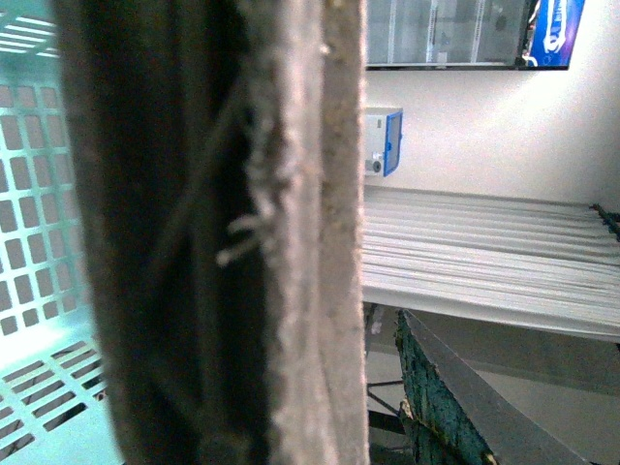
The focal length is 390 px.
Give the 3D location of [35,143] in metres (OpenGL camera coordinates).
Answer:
(-0.189, 0.065, -0.263)

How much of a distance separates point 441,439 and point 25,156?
0.302 m

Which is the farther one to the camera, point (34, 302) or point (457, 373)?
point (34, 302)

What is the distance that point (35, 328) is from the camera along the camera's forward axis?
286 millimetres

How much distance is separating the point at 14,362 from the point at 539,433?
33.5cm

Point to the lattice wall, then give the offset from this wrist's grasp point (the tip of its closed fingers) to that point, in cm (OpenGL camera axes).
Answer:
(40,193), offset (-19.9, 5.3, -16.9)

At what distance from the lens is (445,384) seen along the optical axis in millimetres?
73

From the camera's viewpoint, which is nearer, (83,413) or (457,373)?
(457,373)

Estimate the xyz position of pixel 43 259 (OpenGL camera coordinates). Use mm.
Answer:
(-195, -16, -281)

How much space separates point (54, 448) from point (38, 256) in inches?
5.13

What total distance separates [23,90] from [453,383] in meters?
0.304

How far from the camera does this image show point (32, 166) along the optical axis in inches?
10.41

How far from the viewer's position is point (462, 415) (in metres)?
0.068

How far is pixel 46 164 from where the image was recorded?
27.0cm

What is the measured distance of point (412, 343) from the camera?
0.285 feet

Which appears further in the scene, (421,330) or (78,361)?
(78,361)

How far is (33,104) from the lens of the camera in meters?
0.257

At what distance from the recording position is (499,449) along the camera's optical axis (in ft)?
0.197
